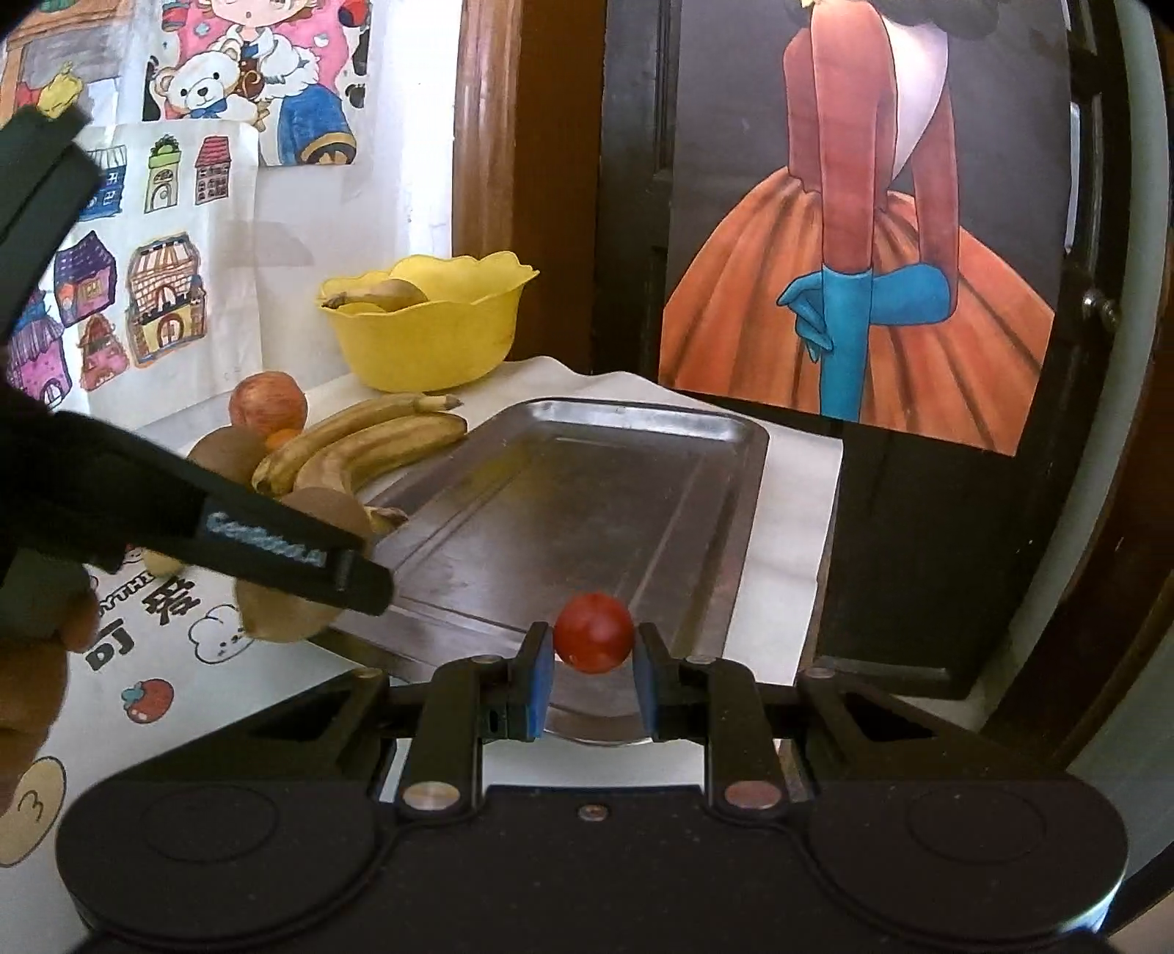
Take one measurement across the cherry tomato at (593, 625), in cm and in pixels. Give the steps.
Physical size ≈ 2.1 cm
Edges: (593, 592), (593, 675)
Size in pixels = 675 - 592 = 83 px
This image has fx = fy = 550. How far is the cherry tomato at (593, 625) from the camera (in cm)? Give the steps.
Distance from the camera = focal length · physical size / size in pixels = 550 · 2.1 / 83 = 13.9 cm
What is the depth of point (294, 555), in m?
0.107
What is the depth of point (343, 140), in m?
0.432
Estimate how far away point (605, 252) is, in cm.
71.3
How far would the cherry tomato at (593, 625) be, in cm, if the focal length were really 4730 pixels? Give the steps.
Distance from the camera = focal length · physical size / size in pixels = 4730 · 2.1 / 83 = 119.7 cm
